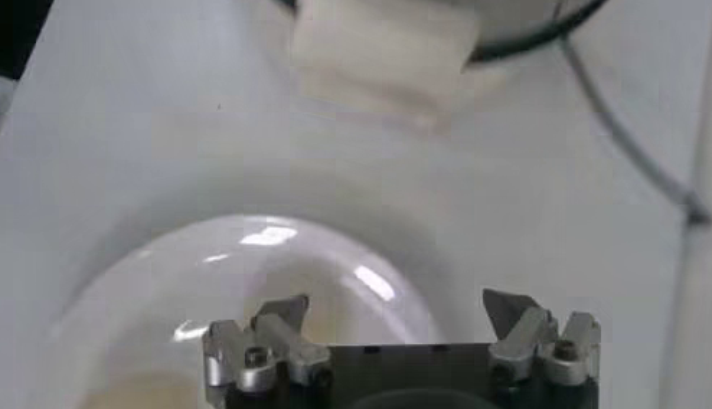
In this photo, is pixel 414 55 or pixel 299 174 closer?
pixel 414 55

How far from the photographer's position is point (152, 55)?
407mm

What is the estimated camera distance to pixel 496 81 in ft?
1.416

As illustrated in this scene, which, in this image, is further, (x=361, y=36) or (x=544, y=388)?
(x=361, y=36)

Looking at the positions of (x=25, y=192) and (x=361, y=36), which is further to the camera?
(x=25, y=192)

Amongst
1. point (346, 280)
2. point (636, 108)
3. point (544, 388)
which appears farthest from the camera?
point (636, 108)

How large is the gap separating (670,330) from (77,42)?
573mm

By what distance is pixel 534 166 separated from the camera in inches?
16.68

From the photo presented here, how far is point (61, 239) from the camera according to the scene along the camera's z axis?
382 mm

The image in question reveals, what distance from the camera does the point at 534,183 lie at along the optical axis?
0.421m

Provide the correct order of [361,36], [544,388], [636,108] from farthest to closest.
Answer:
1. [636,108]
2. [361,36]
3. [544,388]

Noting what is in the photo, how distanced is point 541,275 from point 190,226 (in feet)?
0.965

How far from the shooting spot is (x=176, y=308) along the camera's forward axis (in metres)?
0.373

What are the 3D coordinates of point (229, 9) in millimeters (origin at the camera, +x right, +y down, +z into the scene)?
(-109, -170, 418)

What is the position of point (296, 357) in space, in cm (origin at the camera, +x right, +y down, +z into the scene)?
(-1.9, 4.9, 15.4)

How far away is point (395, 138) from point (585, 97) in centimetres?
19.1

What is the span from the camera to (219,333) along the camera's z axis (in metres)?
0.170

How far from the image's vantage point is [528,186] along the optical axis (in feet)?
1.380

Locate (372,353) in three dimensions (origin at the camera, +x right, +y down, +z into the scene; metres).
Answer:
(0.006, 0.053, 0.168)

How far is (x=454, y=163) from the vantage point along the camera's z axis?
418 mm

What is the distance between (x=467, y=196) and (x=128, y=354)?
29.8 cm

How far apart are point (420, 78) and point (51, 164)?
0.319m

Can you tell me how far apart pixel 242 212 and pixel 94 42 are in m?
0.188
